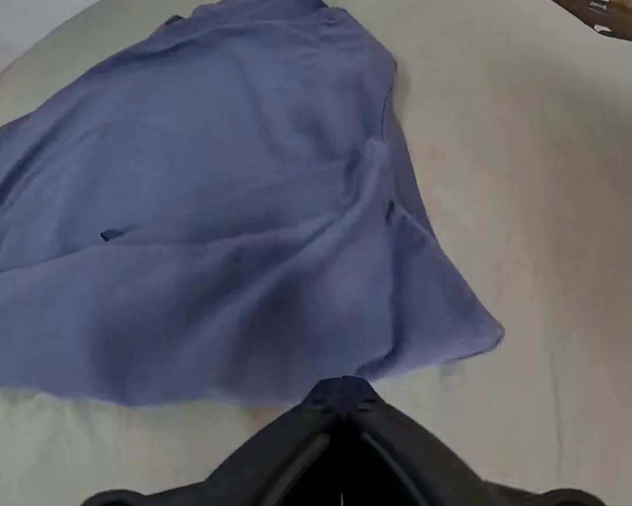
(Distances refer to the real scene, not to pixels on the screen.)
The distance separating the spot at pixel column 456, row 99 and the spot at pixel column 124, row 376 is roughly 28.5 cm.
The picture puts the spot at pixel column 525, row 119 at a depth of 19.9 cm.
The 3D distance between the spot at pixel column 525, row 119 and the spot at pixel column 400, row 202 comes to 13.2 cm.
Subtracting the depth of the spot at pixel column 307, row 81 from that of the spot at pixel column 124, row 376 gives -8.5 cm.
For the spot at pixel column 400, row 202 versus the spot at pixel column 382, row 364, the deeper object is the spot at pixel column 400, row 202.
